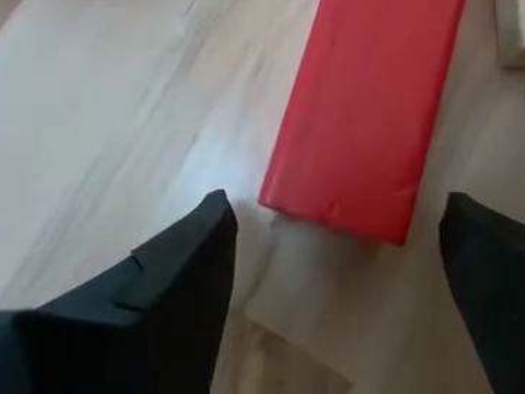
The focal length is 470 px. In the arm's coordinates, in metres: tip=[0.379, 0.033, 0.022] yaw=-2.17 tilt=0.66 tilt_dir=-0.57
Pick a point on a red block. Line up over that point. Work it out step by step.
Red block: at (364, 89)
Going straight down, the gripper lands at: (336, 218)
Offset right in the picture ≈ 0.004 m
Offset up in the picture ≈ 0.024 m
Picture right, in the arm's axes = (cos(yaw), sin(yaw)) = (cos(-2.17), sin(-2.17)) = (-0.564, -0.826)
Picture up, in the arm's axes = (-sin(yaw), cos(yaw)) = (0.826, -0.564)
Move = offset right × picture right + offset up × picture up = 0.004 × (-0.564, -0.826) + 0.024 × (0.826, -0.564) = (0.018, -0.017) m
Target = tip + move = (0.379, 0.033) + (0.018, -0.017) = (0.397, 0.016) m
Distance to move = √(0.018² + (-0.017)²) = 0.025 m
Lined up to begin with (within 0.02 m)? 0.025 ≥ 0.02, so no
